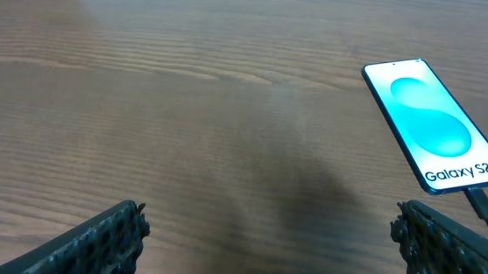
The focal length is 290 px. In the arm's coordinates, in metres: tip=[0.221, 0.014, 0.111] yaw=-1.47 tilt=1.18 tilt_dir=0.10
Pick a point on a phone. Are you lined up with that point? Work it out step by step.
Phone: at (435, 125)
Going straight down, the gripper lands: below the image
Error right in the image ≈ 0.159 m
Error up in the image ≈ 0.134 m
Image right, in the arm's axes = (cos(yaw), sin(yaw)) = (cos(-1.47), sin(-1.47)) = (0.101, -0.995)
Image up, in the arm's axes = (-sin(yaw), cos(yaw)) = (0.995, 0.101)
Move = error right × image right + error up × image up = 0.159 × (0.101, -0.995) + 0.134 × (0.995, 0.101) = (0.149, -0.145) m
Goal = tip + move = (0.221, 0.014) + (0.149, -0.145) = (0.370, -0.131) m
Distance to move = √(0.149² + (-0.145)²) = 0.208 m
Lined up (within 0.02 m)? 0.208 ≥ 0.02, so no
